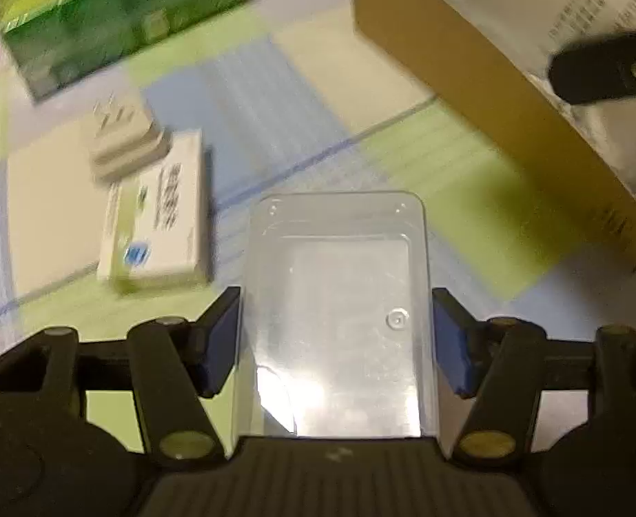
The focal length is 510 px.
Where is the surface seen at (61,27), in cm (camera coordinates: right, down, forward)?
(-25.1, -21.1, 41.5)

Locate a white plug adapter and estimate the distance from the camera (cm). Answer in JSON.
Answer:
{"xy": [126, 142], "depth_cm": 34.3}

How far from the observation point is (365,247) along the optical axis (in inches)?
5.89

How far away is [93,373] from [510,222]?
0.299 meters

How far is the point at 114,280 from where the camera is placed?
1.050ft

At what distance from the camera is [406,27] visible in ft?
1.239

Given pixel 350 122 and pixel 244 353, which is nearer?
pixel 244 353

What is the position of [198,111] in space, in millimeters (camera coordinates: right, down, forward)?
(-105, -125, 425)

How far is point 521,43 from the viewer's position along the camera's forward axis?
149 millimetres

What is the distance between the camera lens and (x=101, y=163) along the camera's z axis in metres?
0.344

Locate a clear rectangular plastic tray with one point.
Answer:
(343, 307)

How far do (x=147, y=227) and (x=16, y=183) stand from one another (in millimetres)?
178

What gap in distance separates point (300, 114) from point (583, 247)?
24.5 cm

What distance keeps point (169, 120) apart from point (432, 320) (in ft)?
1.172

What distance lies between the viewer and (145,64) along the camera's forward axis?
47.2 centimetres

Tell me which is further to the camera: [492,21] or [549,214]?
[549,214]

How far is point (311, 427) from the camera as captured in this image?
129 millimetres

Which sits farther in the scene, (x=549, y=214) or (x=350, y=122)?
(x=350, y=122)

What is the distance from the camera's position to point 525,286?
30.6cm
